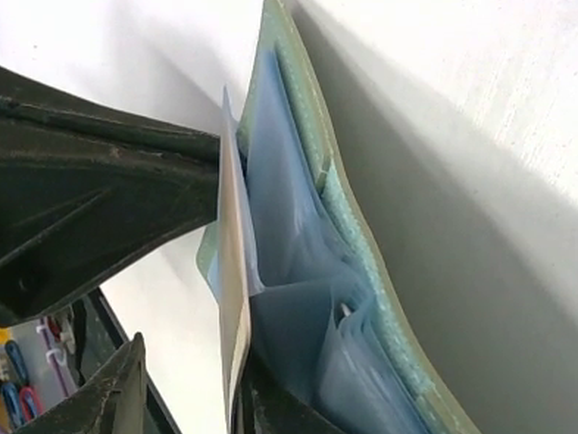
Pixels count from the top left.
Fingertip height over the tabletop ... 1.4 inches
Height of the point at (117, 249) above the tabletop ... 1.5 inches
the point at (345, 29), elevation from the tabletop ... 0.0 inches
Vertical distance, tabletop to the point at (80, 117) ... 1.8 inches
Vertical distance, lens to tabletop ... 3.5 inches
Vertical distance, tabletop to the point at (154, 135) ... 1.1 inches
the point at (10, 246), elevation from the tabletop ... 2.7 inches
